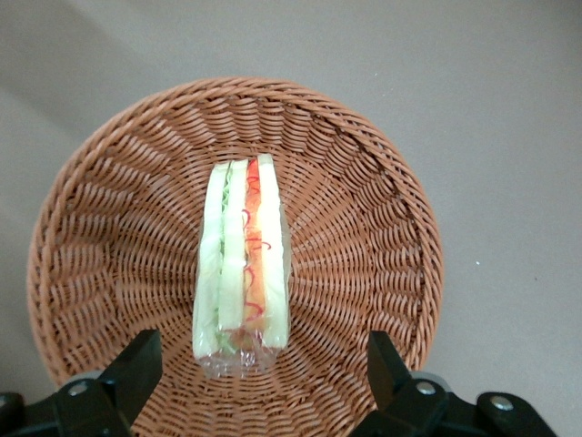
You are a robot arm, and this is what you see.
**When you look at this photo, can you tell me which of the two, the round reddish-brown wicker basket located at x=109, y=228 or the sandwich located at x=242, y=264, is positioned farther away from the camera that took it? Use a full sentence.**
Seen from the camera, of the round reddish-brown wicker basket located at x=109, y=228 and the sandwich located at x=242, y=264 the further one is the round reddish-brown wicker basket.

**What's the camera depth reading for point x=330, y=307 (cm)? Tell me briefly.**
Along the camera's viewing axis, point x=330, y=307 is 29.8 cm out.

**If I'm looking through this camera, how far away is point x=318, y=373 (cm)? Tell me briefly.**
The z-distance from the camera to point x=318, y=373 is 29.7 cm.

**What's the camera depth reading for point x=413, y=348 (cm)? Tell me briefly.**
Point x=413, y=348 is at a depth of 26.2 cm.

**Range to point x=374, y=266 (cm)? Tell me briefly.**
The image puts point x=374, y=266 at a depth of 30.4 cm.

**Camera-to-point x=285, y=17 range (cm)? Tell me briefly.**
The camera is separated from point x=285, y=17 by 29.7 cm.

